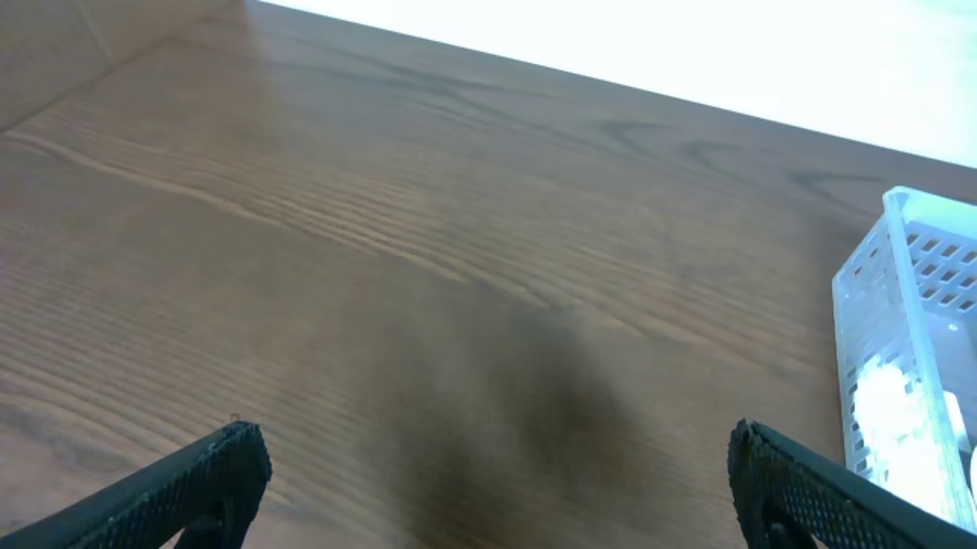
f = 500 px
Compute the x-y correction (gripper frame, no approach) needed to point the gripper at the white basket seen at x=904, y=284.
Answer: Right by 24.6 centimeters, then down by 6.1 centimeters
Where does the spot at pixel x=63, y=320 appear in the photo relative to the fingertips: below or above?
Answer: Above
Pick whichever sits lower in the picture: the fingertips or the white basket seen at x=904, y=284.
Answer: The fingertips
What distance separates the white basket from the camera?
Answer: 29.2 centimeters
